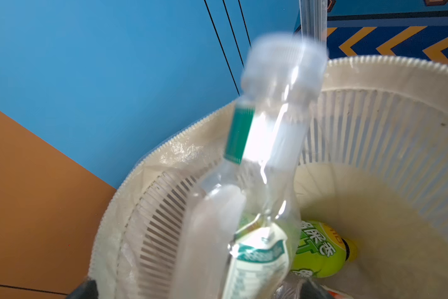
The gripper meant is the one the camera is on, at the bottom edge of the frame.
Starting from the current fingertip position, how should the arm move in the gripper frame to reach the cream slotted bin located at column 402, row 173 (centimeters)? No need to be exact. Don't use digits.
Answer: fifteen centimetres right / two centimetres up / eight centimetres forward
